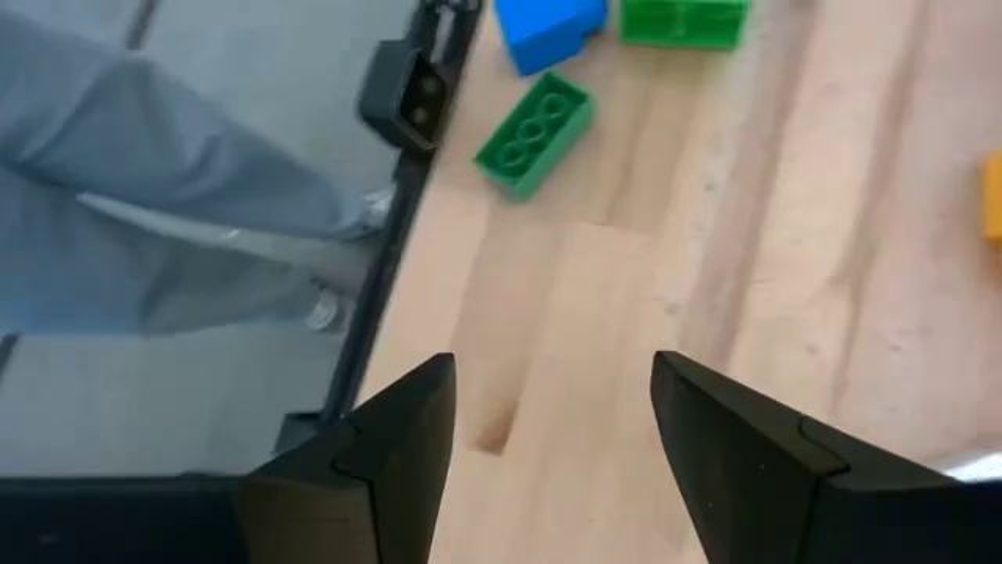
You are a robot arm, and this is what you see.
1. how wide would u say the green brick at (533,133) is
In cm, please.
Around 3.6 centimeters.
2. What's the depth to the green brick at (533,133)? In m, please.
Around 0.271 meters.
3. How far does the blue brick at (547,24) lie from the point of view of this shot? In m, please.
Around 0.264 meters.
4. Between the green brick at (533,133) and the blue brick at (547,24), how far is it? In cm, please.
Around 5.7 centimeters.
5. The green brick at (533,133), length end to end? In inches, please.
Around 2.6 inches.
